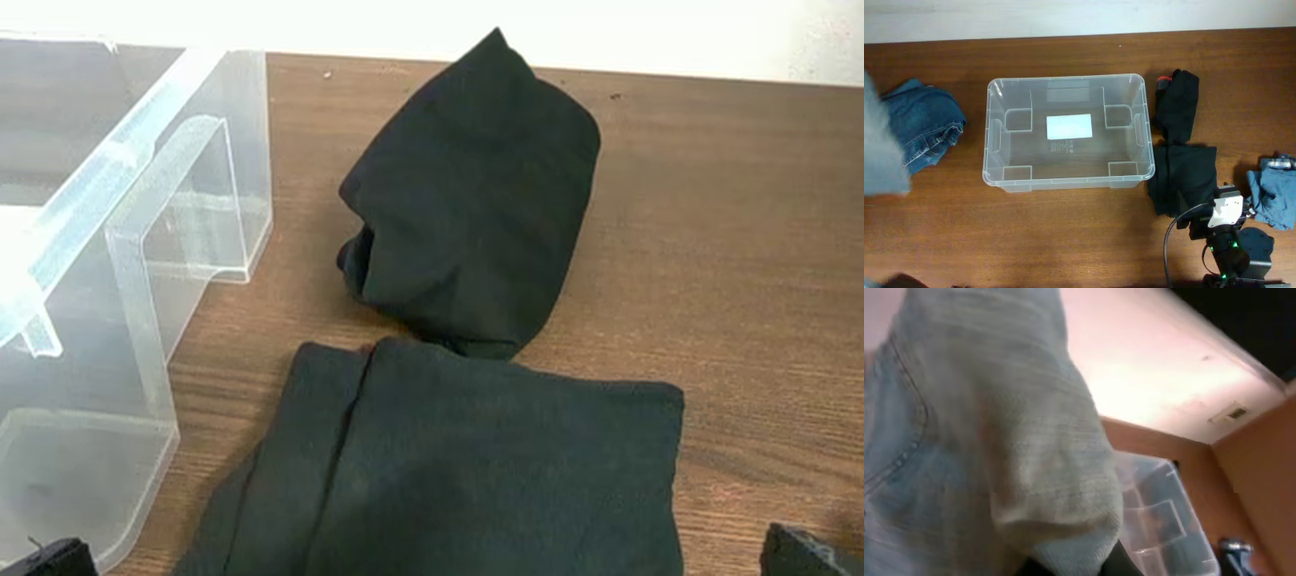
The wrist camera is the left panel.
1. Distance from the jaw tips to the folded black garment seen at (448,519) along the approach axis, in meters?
0.109 m along the approach axis.
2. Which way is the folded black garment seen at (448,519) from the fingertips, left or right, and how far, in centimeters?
For the folded black garment seen at (448,519): 1.6 cm right.
